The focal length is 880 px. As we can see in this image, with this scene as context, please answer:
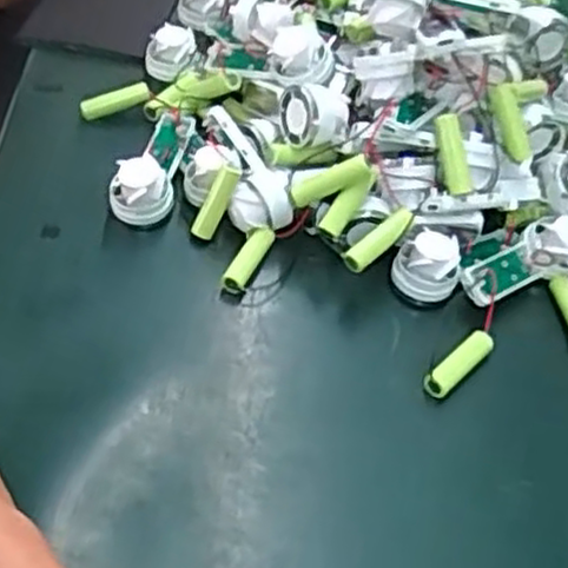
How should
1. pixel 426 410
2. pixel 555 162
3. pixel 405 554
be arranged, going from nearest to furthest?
pixel 405 554, pixel 426 410, pixel 555 162

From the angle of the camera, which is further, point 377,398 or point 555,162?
point 555,162

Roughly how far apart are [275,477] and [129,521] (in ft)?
0.261

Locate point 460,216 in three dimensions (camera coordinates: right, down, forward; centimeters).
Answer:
(11.1, -4.3, 55.9)

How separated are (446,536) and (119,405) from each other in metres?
0.183

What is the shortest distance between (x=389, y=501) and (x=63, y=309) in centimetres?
22.2

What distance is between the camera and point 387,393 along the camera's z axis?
1.661ft

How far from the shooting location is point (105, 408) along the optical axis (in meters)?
0.475

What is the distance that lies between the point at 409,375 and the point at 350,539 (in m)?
0.108

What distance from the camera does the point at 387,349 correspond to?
20.73 inches

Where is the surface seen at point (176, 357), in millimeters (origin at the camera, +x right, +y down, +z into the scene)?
(-62, 42, 505)

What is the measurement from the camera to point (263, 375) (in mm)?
507

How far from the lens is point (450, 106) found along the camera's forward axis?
1.829 feet

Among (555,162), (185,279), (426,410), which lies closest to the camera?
(426,410)

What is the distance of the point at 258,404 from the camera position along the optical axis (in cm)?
49.2

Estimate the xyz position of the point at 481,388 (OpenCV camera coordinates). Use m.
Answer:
(0.114, 0.060, 0.516)

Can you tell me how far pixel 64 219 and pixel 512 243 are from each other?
0.965ft

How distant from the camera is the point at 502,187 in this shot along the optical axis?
56.7cm

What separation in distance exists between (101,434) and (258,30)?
30.7 cm

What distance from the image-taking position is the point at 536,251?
560mm

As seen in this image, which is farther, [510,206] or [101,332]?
[510,206]

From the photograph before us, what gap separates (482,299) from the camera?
1.761 feet

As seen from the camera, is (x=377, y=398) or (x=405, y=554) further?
(x=377, y=398)
